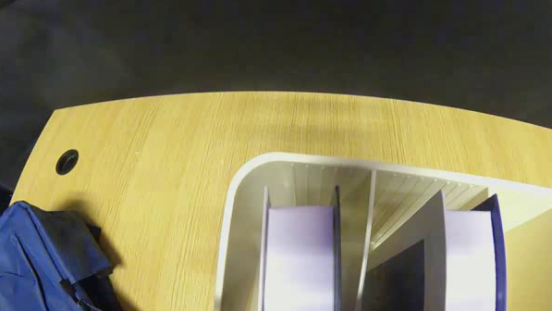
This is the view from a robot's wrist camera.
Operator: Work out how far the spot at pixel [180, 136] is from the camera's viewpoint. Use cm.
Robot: About 43.8 cm from the camera.
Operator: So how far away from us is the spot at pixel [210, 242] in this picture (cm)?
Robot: Close to 34.6 cm.
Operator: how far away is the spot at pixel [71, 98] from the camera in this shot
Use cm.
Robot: Somewhere near 47.3 cm.
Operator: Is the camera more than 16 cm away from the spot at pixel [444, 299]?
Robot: nope
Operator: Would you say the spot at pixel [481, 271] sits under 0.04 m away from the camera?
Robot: nope
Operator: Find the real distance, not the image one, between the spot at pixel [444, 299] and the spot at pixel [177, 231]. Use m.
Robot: I get 0.334 m.
